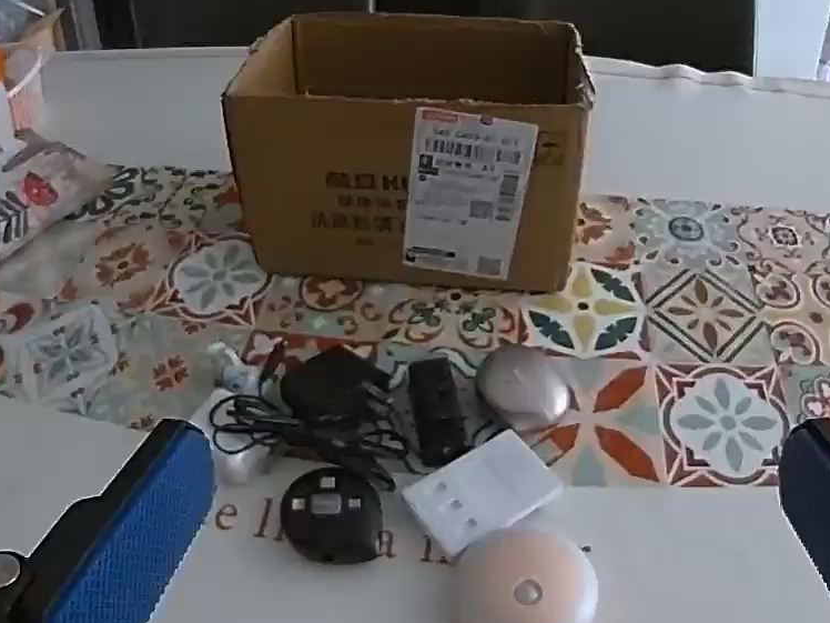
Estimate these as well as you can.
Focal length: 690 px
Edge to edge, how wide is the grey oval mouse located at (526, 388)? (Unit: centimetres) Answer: 5.8 centimetres wide.
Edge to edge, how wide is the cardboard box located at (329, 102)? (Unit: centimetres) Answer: 23.4 centimetres wide.
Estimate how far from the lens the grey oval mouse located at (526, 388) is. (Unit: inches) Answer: That's 15.4 inches.
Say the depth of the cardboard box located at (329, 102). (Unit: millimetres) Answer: Looks like 410 millimetres.
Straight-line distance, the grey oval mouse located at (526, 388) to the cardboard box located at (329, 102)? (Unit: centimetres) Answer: Straight line: 21.0 centimetres.
